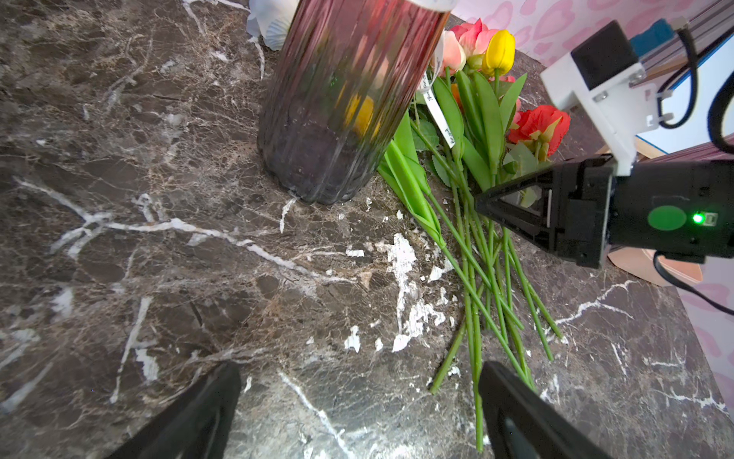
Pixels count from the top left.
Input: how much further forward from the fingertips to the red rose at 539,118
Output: 34.5 centimetres.
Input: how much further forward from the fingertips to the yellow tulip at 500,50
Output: 29.3 centimetres.
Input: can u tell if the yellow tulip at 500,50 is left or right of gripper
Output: Right.
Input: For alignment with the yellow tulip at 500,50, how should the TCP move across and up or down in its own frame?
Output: 16.7 centimetres right; 12.7 centimetres up.
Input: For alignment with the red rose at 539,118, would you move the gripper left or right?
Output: Right.
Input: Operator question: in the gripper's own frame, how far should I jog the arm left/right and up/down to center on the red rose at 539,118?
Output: 26.8 centimetres right; 5.2 centimetres up.
